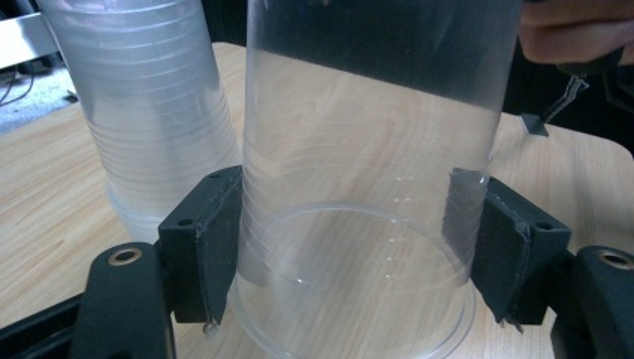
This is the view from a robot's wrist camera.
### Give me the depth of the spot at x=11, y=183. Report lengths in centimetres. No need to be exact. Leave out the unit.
29

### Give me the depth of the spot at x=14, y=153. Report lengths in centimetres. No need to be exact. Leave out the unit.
32

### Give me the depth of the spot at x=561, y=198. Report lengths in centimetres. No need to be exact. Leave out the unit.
30

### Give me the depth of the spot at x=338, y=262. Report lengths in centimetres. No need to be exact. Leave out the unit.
8

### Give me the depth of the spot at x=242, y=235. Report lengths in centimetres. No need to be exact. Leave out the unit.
9

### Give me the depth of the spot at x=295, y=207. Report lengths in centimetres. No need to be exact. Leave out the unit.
8

